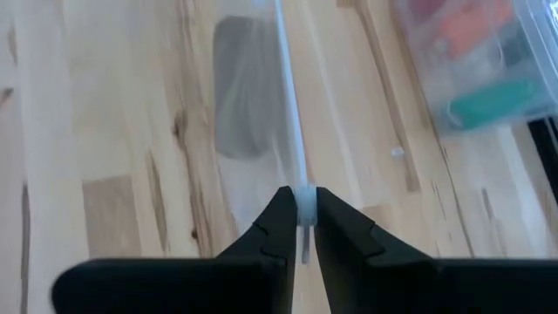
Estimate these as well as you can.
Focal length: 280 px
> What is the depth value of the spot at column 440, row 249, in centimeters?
32.2 centimeters.
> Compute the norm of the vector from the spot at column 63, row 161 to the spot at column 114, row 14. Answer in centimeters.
16.4 centimeters.
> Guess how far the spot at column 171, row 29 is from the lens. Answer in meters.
0.311 meters.
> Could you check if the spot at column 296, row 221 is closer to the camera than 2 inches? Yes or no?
No.
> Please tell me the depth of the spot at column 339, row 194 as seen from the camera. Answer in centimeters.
31.2 centimeters.
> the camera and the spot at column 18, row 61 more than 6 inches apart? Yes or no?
Yes.
